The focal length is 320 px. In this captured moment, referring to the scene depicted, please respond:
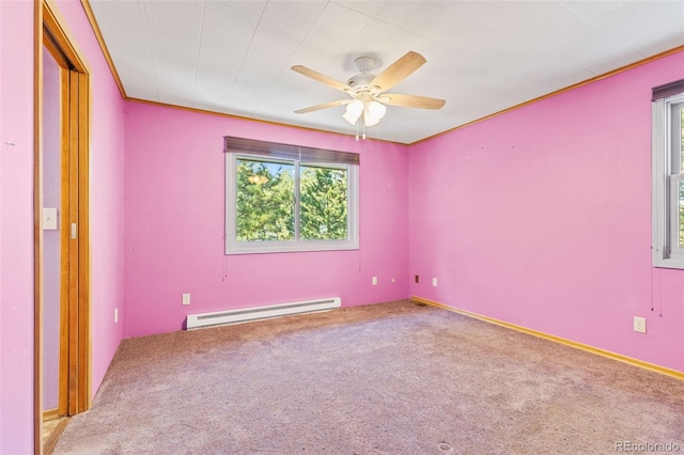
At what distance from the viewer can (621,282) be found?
8.36 feet

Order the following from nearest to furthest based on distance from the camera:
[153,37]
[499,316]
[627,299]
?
[153,37] < [627,299] < [499,316]

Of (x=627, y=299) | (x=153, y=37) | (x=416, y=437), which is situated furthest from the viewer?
(x=627, y=299)

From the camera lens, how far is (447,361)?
101 inches

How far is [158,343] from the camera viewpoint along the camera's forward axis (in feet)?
9.62

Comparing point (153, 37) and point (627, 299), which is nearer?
point (153, 37)

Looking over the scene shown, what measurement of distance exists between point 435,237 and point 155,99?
3.63 meters

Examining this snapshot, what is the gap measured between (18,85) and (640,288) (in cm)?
376

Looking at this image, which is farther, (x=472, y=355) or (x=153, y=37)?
(x=472, y=355)

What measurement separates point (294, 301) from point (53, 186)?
8.61 ft

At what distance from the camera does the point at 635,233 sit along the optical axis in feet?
8.07

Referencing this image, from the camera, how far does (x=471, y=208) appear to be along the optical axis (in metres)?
3.84

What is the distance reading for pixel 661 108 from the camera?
232 centimetres

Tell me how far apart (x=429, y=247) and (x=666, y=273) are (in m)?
2.42

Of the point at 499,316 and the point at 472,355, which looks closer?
the point at 472,355

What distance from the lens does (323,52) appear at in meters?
2.25

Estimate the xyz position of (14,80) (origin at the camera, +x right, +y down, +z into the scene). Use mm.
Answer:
(-1053, -472, 1021)

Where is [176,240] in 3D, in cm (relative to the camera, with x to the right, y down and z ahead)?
(-172, 14, 331)

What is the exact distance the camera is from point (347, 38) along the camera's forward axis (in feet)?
6.82

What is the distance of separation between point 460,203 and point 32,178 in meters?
3.86

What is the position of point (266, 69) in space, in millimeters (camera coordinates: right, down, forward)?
(-596, -1246, 2510)

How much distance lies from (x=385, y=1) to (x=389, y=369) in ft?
7.96

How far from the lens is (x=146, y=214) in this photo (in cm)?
317
